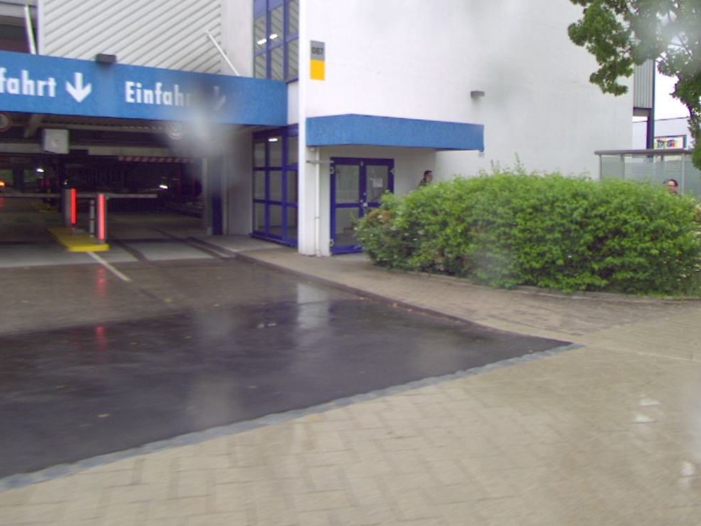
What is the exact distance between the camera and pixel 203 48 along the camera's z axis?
1975 cm

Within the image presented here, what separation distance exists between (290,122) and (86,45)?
21.5 ft

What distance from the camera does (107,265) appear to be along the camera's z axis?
13348 millimetres

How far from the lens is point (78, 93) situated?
13.0 m

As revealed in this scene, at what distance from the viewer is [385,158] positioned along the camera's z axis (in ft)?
54.3

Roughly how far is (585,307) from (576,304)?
27cm

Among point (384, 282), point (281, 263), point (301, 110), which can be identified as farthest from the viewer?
point (301, 110)

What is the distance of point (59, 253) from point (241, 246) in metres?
3.79

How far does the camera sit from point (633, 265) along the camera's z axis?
922 cm

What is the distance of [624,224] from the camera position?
9.13m

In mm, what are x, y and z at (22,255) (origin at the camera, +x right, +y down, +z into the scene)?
(-6695, -176, 14671)

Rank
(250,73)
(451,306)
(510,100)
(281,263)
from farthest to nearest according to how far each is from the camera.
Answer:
1. (510,100)
2. (250,73)
3. (281,263)
4. (451,306)

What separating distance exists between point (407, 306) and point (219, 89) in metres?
7.91

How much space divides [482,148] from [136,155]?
9548 mm

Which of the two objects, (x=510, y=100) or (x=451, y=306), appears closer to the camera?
(x=451, y=306)

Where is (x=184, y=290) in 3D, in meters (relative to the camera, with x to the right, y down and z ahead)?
(-2.45, 0.38, 10.58)

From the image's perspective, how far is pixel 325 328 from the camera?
610 inches

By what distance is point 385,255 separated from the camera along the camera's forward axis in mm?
12190

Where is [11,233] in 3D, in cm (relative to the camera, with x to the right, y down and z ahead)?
(-967, -81, 2047)

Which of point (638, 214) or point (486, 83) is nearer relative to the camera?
point (638, 214)

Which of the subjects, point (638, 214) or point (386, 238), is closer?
point (638, 214)

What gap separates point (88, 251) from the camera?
51.2ft

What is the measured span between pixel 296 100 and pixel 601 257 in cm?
841
